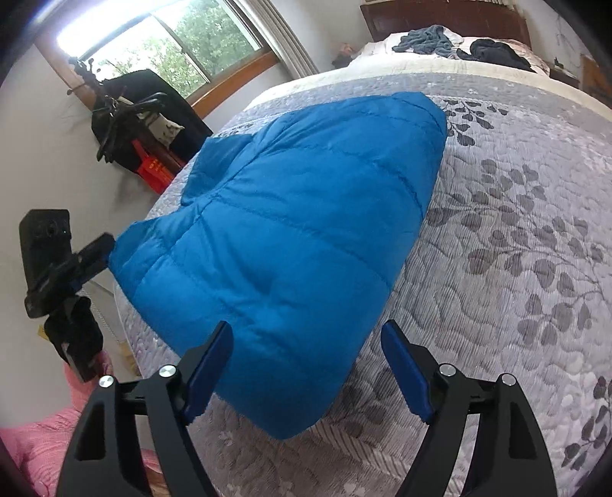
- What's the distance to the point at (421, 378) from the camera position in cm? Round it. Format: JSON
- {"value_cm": 7}
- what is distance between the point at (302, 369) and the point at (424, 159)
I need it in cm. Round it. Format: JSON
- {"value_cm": 18}
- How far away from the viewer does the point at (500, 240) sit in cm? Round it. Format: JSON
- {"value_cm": 15}
